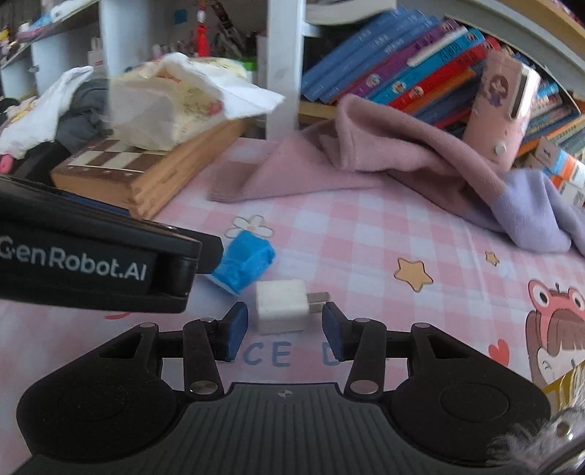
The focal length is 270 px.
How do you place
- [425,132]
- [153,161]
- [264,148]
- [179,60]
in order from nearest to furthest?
[179,60]
[153,161]
[425,132]
[264,148]

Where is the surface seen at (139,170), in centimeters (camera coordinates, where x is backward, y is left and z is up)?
(-20.7, 12.3, 6.3)

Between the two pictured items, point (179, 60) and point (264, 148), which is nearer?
point (179, 60)

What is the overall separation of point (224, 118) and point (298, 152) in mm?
97

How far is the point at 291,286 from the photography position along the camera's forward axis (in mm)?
160

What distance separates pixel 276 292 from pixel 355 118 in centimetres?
20.9

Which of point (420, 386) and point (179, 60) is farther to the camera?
point (179, 60)

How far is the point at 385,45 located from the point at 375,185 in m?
0.228

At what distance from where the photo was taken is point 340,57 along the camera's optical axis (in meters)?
0.335

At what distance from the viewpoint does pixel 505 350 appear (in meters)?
0.149

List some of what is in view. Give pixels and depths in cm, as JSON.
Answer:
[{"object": "white plug adapter", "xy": [282, 311], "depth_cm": 14.8}]

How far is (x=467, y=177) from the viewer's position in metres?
0.231

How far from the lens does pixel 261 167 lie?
0.244 m

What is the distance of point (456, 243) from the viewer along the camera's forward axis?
0.765 feet

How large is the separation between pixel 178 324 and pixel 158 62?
208mm

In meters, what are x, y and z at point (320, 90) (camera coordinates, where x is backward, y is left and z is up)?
(-0.375, -0.057, 0.239)

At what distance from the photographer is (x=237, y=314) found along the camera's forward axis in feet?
0.394

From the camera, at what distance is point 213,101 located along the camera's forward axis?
0.740 feet
